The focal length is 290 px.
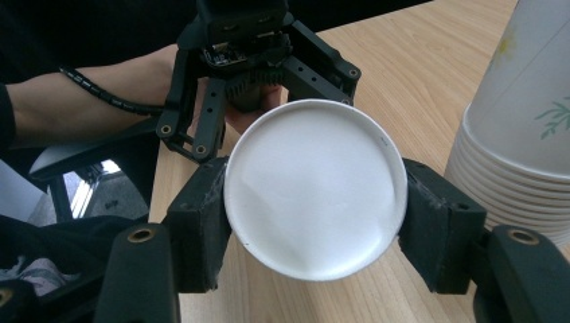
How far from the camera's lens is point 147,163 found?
473 mm

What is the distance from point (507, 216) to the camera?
150 mm

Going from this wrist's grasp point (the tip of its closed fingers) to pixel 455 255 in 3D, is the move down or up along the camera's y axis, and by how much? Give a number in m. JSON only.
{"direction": "down", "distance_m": 0.017}

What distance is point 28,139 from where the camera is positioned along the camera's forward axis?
34.7 cm

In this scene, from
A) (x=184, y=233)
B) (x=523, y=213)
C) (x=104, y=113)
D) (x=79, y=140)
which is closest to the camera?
(x=184, y=233)

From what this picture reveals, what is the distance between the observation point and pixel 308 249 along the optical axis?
87mm

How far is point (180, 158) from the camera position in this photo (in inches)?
13.37

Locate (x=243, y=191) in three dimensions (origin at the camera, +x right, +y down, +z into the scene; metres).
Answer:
(-0.012, 0.009, 0.088)

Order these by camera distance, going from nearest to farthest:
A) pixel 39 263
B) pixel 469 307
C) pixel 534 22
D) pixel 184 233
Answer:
pixel 184 233 → pixel 534 22 → pixel 469 307 → pixel 39 263

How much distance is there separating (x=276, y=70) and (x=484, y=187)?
0.133m

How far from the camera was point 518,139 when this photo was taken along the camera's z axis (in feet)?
0.416

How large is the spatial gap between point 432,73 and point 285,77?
269mm

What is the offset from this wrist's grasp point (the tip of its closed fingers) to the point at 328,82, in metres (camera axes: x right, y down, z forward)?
(0.018, -0.054, 0.066)

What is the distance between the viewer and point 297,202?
8.8cm

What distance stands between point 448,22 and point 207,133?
465 mm

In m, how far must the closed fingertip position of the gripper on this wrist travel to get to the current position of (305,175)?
0.025

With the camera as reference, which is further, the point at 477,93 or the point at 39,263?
the point at 39,263

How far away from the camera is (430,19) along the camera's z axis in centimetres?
47.1

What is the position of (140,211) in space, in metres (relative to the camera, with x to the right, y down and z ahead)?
(-0.594, 0.210, 1.201)

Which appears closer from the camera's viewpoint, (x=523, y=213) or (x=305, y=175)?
(x=305, y=175)

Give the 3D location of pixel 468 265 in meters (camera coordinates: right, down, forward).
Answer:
(0.046, 0.026, 0.072)

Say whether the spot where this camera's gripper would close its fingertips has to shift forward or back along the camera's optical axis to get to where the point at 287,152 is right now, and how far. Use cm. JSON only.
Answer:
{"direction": "back", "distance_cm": 2.4}

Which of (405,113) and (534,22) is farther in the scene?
(405,113)

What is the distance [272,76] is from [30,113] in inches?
12.56

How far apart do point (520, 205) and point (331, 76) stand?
0.400ft

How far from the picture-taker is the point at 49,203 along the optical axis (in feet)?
4.098
